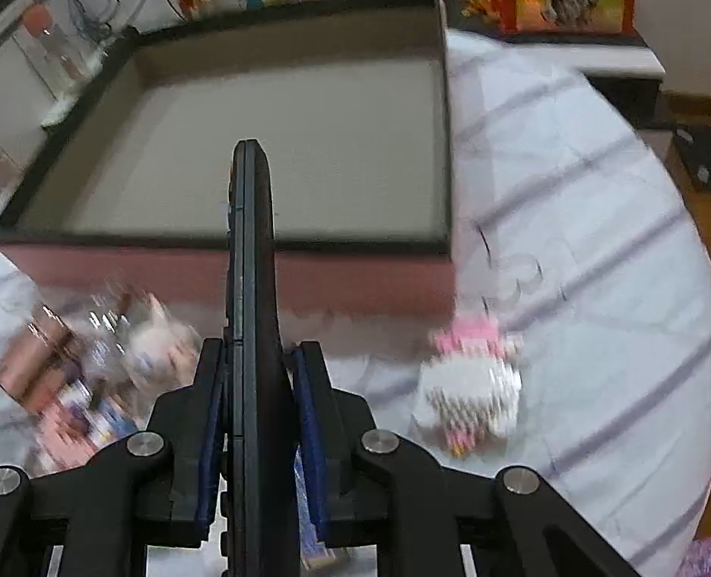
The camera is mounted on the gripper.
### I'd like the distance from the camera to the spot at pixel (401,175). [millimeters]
272 millimeters

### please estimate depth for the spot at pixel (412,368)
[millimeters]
213 millimeters

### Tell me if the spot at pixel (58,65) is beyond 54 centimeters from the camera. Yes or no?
yes

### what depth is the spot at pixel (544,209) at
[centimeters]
24.4 centimeters

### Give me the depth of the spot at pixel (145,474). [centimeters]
6.7 centimeters

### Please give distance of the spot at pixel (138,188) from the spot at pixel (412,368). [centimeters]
23.1 centimeters

